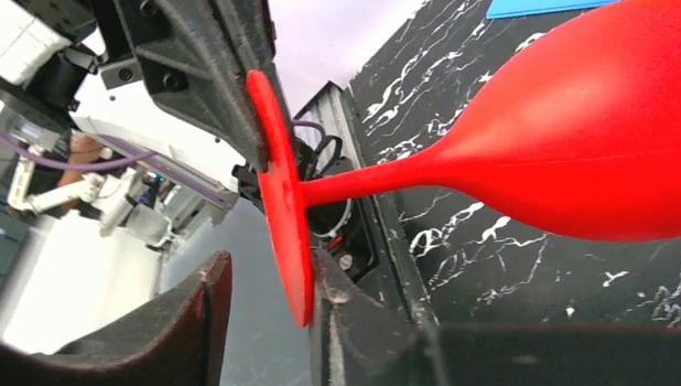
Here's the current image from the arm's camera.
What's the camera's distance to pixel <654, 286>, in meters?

0.308 m

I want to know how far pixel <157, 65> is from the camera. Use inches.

7.4 in

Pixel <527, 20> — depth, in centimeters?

51.8 cm

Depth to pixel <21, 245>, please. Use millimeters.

2256 mm

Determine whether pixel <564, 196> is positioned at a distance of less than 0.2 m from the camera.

yes

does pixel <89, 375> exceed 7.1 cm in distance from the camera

no

